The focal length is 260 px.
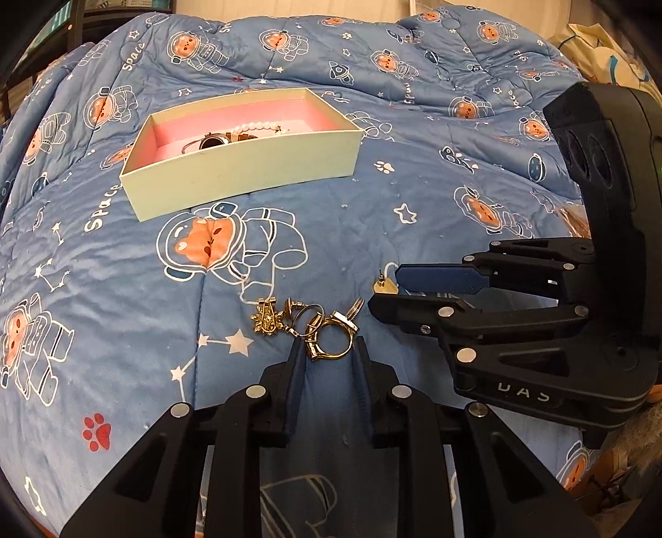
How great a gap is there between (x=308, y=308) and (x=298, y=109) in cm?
27.8

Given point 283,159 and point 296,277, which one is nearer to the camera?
point 296,277

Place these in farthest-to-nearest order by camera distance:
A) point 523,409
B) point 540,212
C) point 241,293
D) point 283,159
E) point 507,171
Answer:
point 507,171 → point 540,212 → point 283,159 → point 241,293 → point 523,409

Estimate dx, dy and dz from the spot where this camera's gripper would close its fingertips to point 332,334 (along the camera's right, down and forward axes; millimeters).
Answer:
(1, -7, -6)

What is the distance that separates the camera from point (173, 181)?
0.495ft

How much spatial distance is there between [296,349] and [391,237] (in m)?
0.106

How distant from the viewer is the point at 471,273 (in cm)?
12.5

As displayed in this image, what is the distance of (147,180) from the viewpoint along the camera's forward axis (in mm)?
139

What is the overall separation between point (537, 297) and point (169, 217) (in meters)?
0.303

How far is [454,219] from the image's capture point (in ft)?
0.662

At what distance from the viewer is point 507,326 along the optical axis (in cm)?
7.7

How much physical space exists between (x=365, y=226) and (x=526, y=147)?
38.7cm

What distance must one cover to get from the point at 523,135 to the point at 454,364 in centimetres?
54.6

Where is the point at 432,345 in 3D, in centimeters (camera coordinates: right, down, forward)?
(5.4, 3.5, 12.4)

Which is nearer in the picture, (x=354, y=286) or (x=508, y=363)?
(x=508, y=363)

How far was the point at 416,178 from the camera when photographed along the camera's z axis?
0.760 feet

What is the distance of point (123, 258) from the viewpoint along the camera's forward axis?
5.26 inches

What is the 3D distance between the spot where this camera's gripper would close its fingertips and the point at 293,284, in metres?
0.039

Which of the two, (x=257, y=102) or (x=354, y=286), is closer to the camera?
(x=354, y=286)

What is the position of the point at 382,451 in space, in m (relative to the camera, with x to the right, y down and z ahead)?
(0.022, 0.074, 0.089)

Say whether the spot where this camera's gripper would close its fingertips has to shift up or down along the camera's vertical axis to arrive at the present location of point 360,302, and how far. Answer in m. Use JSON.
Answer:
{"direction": "up", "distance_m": 0.022}

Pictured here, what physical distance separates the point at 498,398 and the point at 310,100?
32.9 cm

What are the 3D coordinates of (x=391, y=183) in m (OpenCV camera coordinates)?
(0.057, -0.088, 0.219)

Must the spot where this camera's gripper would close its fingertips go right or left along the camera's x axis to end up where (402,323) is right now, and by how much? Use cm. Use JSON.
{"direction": "right", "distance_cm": 3.5}

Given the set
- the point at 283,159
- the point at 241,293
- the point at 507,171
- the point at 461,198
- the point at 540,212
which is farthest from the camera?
the point at 507,171

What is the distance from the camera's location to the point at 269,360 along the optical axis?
0.369 ft

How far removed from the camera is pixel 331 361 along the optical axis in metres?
0.115
